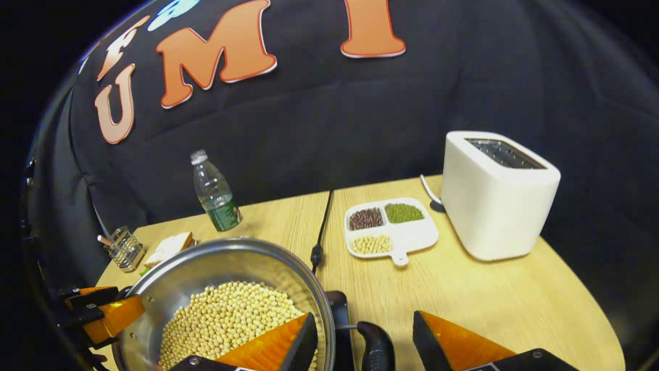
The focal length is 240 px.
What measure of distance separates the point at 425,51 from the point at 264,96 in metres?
0.425

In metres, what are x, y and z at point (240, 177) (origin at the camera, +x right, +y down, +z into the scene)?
(-0.265, -0.034, 0.657)

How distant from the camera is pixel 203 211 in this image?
2.325 ft

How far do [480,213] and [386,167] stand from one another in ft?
1.264

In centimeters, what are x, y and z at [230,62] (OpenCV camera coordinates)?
(-27.2, -37.7, 49.7)

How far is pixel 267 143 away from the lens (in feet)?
2.001

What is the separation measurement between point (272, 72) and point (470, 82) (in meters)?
0.510

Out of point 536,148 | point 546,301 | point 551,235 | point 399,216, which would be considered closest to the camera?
point 546,301

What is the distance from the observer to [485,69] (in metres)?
0.454

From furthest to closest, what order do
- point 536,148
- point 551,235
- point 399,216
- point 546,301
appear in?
point 536,148, point 551,235, point 399,216, point 546,301

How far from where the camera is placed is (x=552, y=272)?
0.642 feet

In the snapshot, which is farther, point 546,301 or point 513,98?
point 513,98

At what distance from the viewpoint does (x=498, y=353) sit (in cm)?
5.4

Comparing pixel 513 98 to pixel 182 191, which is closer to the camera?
pixel 513 98

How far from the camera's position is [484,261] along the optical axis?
0.873ft

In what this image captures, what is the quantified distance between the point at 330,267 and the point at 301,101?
447 millimetres

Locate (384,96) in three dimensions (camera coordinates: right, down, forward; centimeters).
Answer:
(12.8, -25.7, 53.6)

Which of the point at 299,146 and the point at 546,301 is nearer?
the point at 546,301

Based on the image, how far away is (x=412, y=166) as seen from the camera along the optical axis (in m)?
0.613

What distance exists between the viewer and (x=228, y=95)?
542mm

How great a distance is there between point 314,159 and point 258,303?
1.524 ft

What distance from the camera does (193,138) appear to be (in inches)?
23.46

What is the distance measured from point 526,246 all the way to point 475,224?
0.319ft
